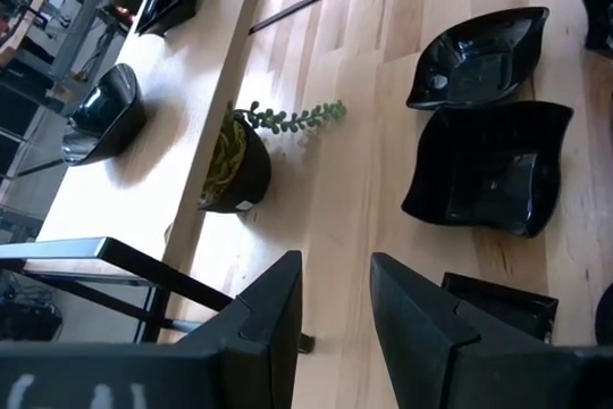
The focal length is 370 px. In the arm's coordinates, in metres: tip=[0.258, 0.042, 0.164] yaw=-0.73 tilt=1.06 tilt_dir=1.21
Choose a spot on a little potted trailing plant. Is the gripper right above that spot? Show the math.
Little potted trailing plant: pixel (238, 174)
Spot straight below the gripper: (472, 365)
Offset right in the image ~ -0.157 m
Offset up in the image ~ 0.179 m
Image right, in the arm's axes = (cos(yaw), sin(yaw)) = (cos(-0.73), sin(-0.73)) = (0.745, -0.667)
Image up, in the arm's axes = (-sin(yaw), cos(yaw)) = (0.667, 0.745)
Move = offset right * image right + offset up * image up = -0.157 * (0.745, -0.667) + 0.179 * (0.667, 0.745) = (0.002, 0.238) m
New position = tip + move = (0.258, 0.042) + (0.002, 0.238) = (0.260, 0.280) m
Distance to move = sqrt(0.002**2 + 0.238**2) = 0.238 m
Lined up (within 0.02 m)? 0.238 >= 0.02, so no
